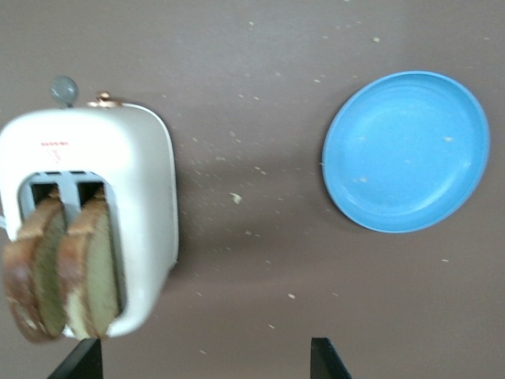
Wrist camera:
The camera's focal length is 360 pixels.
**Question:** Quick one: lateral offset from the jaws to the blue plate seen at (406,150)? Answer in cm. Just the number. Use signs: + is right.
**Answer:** 23.4

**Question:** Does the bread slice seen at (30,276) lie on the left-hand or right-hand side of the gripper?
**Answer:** left

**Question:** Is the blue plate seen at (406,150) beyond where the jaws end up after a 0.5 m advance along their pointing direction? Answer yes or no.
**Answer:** no

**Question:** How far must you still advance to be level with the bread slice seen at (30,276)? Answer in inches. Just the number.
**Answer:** 3.7

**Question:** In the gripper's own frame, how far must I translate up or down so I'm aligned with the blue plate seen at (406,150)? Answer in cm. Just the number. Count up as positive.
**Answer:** 11.5

